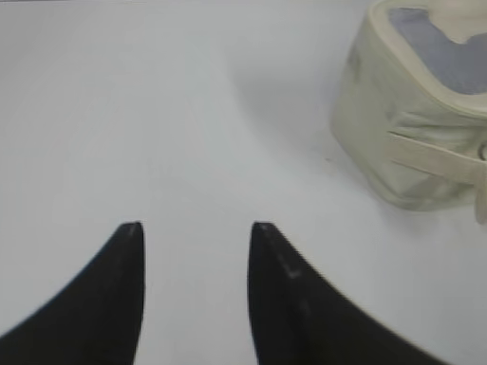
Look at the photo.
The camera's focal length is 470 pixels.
the bag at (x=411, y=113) left-right offset from the jaws: Right by 174 millimetres.
forward end effector travel left to the bag: 253 millimetres.
